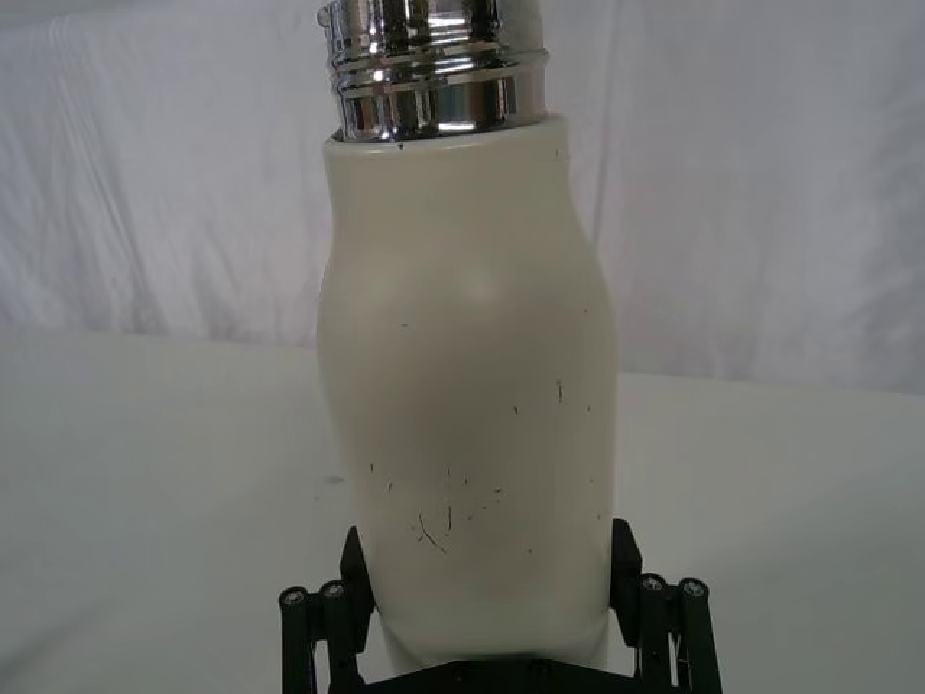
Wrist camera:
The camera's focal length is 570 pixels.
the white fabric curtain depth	0.397 meters
